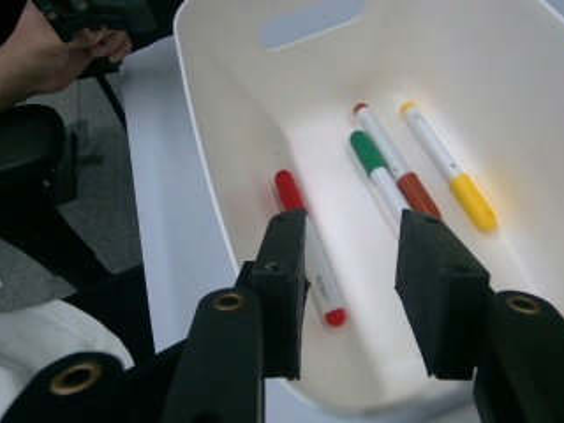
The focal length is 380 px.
the spot at [44, 208] camera depth:
490 millimeters.
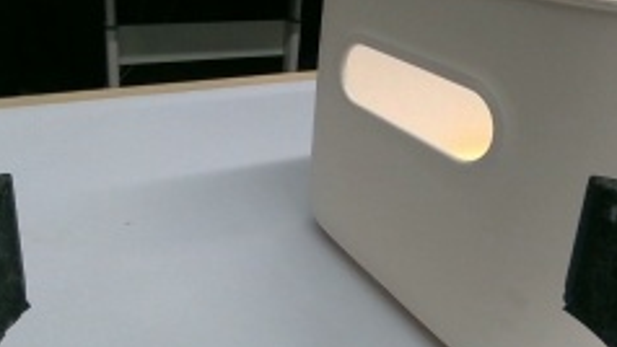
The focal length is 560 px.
the spot at [239, 40] camera depth:
2115 millimeters.
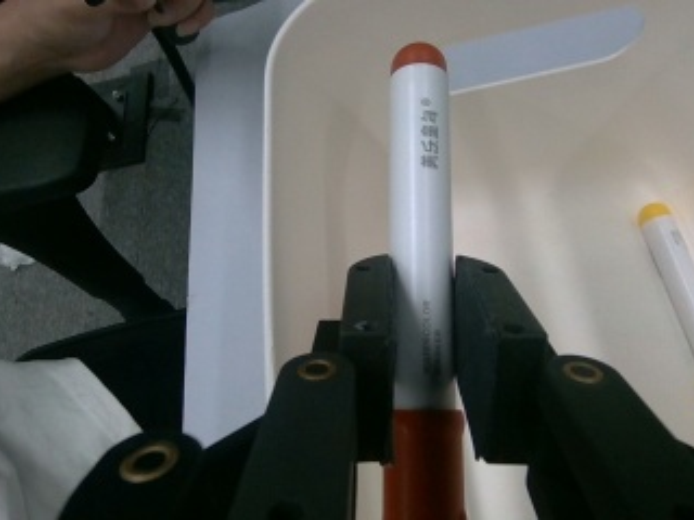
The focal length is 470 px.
the spot at [194, 265] camera depth:
298 millimeters.
